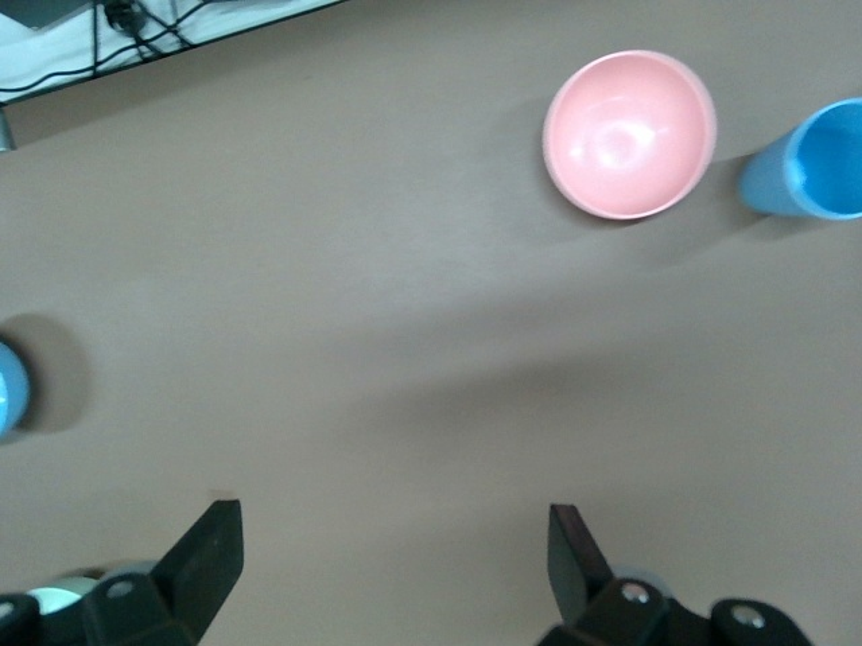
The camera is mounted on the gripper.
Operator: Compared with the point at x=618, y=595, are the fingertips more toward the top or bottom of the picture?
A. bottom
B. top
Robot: B.
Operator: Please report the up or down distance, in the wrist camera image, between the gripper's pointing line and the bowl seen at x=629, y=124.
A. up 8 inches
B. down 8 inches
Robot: A.
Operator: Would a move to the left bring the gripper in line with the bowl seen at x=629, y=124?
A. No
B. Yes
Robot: A.
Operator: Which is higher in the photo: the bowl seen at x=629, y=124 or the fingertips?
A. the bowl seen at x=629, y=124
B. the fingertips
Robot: A.
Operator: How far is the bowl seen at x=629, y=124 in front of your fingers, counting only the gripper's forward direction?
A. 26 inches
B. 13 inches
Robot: B.
